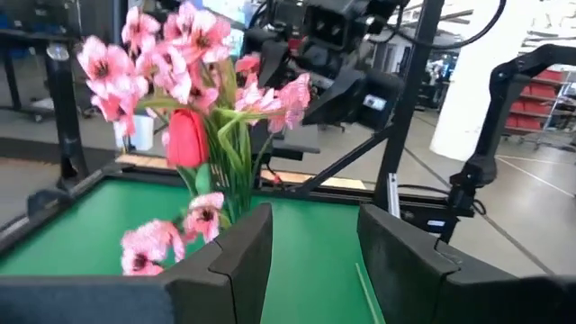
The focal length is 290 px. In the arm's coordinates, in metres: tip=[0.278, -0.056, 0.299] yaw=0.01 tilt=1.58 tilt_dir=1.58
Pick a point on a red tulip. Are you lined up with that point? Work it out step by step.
Red tulip: pixel (188, 136)
Going straight down, the gripper lands: below the picture
Gap right in the picture: about -0.082 m
Gap up in the picture: about 0.103 m
Picture right, in the arm's axes = (cos(yaw), sin(yaw)) = (cos(0.01), sin(0.01)) = (1.000, 0.010)
Picture up, in the arm's axes = (-sin(yaw), cos(yaw)) = (-0.010, 1.000)
Move = gap right * picture right + gap up * picture up = -0.082 * (1.000, 0.010) + 0.103 * (-0.010, 1.000) = (-0.083, 0.102) m
Target = tip + move = (0.278, -0.056) + (-0.083, 0.102) = (0.195, 0.046) m
Length of the move = sqrt((-0.083)^2 + 0.102^2) = 0.132 m
Lined up (within 0.02 m)? 0.132 >= 0.02, so no
